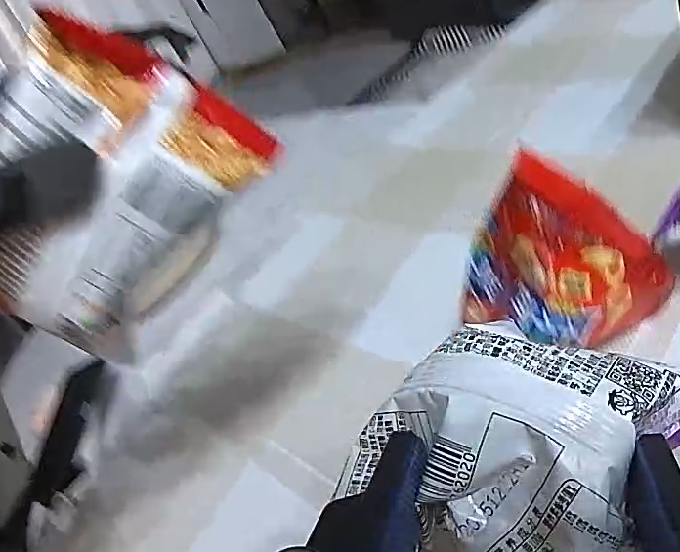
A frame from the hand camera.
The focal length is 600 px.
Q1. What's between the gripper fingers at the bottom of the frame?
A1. A white packet with black print

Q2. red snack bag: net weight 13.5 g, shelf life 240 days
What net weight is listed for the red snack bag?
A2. 13.5 g

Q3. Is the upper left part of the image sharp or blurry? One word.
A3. Blurry

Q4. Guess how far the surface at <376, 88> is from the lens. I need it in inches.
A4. The camera is 76.4 in from the surface at <376, 88>.

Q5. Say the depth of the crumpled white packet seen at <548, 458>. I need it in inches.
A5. Looks like 4.2 in.

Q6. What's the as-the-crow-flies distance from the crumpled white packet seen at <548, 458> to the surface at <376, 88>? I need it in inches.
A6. Roughly 76.8 in.

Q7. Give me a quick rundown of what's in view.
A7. A wrist camera looks down at a pale checked surface, with dark gripper fingers at the bottom around a white printed packet. A red snack bag sits just beyond it, and a blurry white, red and golden package is being held up on the left by something dark. A bit of purple shows at the right edge.

